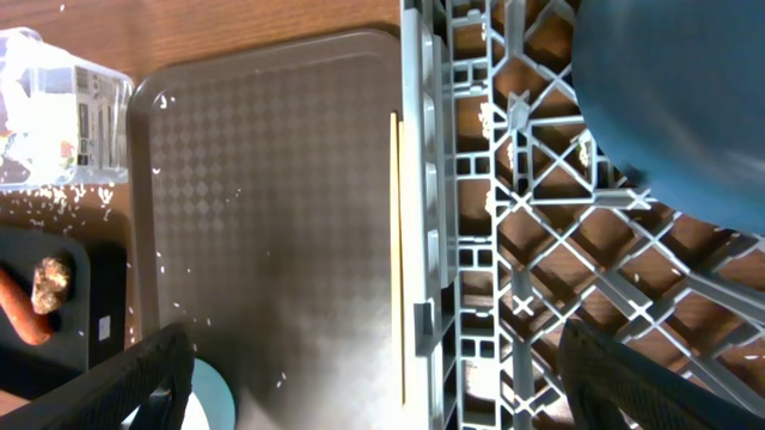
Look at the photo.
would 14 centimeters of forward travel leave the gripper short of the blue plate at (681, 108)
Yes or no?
No

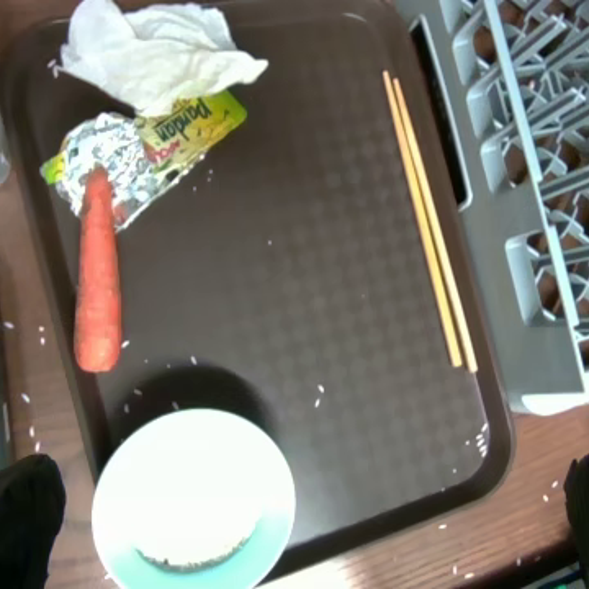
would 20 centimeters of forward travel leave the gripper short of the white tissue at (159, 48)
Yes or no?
Yes

